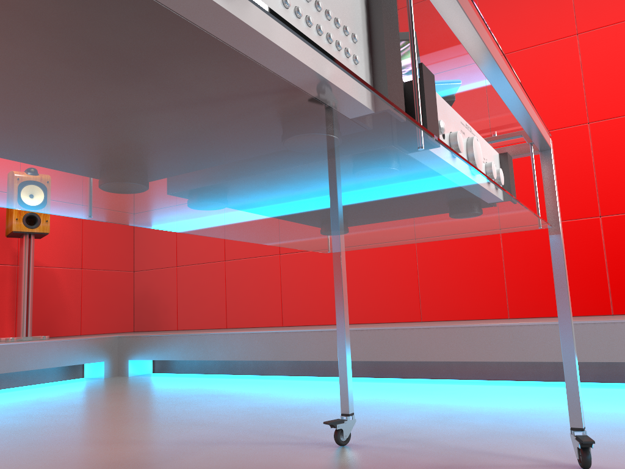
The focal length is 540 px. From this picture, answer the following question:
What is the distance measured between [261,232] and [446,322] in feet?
6.70

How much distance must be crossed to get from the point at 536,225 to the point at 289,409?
1.17 meters

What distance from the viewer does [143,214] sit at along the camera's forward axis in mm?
766

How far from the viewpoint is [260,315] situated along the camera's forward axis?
12.6 feet

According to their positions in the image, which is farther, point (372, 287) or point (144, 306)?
point (144, 306)

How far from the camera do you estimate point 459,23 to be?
2.06 feet

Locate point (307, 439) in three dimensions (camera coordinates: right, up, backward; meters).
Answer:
(-0.01, -0.54, -1.42)

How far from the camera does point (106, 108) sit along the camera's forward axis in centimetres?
38

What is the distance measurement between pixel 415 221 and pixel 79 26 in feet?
2.39

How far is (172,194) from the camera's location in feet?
2.14

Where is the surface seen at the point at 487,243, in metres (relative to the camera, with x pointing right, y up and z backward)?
(0.99, -0.05, -3.06)

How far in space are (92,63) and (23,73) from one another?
5 centimetres

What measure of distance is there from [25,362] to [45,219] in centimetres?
89

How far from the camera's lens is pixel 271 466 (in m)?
1.18

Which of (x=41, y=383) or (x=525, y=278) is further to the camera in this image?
(x=41, y=383)

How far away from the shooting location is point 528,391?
2.03 meters

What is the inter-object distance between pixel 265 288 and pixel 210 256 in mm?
586

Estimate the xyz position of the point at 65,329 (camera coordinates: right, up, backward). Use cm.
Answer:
(-181, -70, -397)

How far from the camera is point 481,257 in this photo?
307 cm

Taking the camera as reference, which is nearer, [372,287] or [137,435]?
[137,435]

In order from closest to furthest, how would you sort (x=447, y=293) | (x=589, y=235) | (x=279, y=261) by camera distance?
(x=589, y=235) → (x=447, y=293) → (x=279, y=261)

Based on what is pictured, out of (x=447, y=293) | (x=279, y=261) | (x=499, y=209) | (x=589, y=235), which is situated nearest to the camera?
(x=499, y=209)

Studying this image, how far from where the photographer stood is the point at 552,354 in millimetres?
2098
